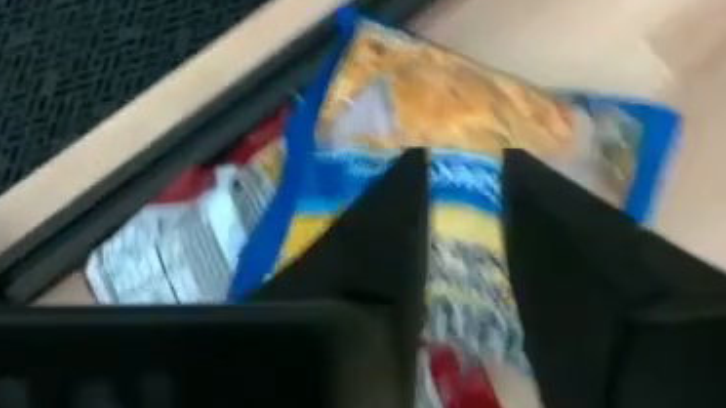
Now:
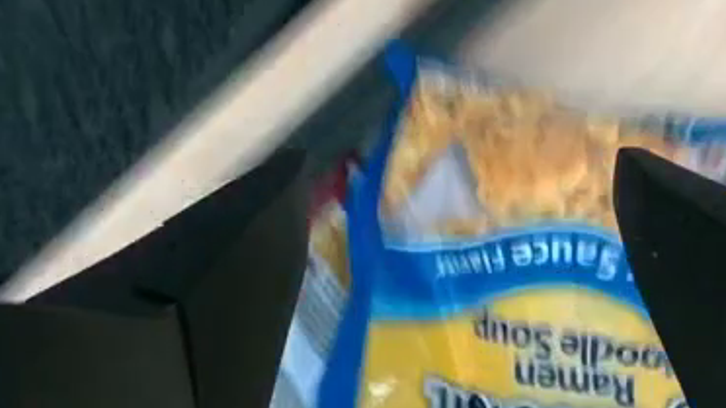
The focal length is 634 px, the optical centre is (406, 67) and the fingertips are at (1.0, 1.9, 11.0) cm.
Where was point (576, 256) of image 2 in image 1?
[469, 180]
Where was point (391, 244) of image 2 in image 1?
[319, 152]
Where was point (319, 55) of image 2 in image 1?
[288, 16]
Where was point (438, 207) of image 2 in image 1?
[360, 124]
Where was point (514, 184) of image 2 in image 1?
[426, 115]
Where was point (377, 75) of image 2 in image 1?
[330, 30]
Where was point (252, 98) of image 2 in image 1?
[233, 46]
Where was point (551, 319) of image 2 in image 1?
[444, 228]
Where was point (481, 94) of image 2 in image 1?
[409, 45]
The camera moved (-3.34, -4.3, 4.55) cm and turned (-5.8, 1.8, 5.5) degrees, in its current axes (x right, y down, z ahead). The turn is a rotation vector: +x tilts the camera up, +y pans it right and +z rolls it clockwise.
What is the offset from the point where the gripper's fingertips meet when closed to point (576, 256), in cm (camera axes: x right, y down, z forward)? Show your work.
Match in image 1: (469, 180)
Lens distortion: small
With the camera's turn undone = (469, 180) rotated by (5.8, -1.8, -5.5) degrees = (456, 109)
Shift in y = 109 - 256 = -147 px
Pixels from centre = 109 - 67 = 42 px
Depth = (focal length * move down - pixels from centre * move ahead) / shift = (634 * (-4.3) - 42 * 4.55) / (-147) = (-2726.2 - 191.1) / (-147) = -2917.3 / (-147) = 19.8 cm
Right of the camera = (x - centre x) * depth / focal length = (576 - 406) * 19.8 / 634 = 5.3 cm
Down from the camera = (y - centre y) * depth / focal length = (256 - 67) * 19.8 / 634 = 5.9 cm
Offset = (right, down, depth) - fingertips = (5.3, 5.9, 19.8) - (1.0, 1.9, 11.0) = (4.3, 4.0, 8.8) cm
Is that point where the fingertips would close? no
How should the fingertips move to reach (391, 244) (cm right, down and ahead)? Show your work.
Match in image 1: (319, 152)
Lens distortion: small
With the camera's turn undone = (319, 152) rotated by (5.8, -1.8, -5.5) degrees = (305, 96)
Shift in y = 96 - 244 = -148 px
Pixels from centre = 96 - 67 = 29 px
Depth = (focal length * move down - pixels from centre * move ahead) / shift = (634 * (-4.3) - 29 * 4.55) / (-148) = (-2726.2 - 131.95) / (-148) = -2858.15 / (-148) = 19.3 cm
Right of the camera = (x - centre x) * depth / focal length = (391 - 406) * 19.3 / 634 = -0.5 cm
Down from the camera = (y - centre y) * depth / focal length = (244 - 67) * 19.3 / 634 = 5.4 cm
Offset = (right, down, depth) - fingertips = (-0.5, 5.4, 19.3) - (1.0, 1.9, 11.0) = (-1.5, 3.5, 8.3) cm
Is that point where the fingertips would close? no
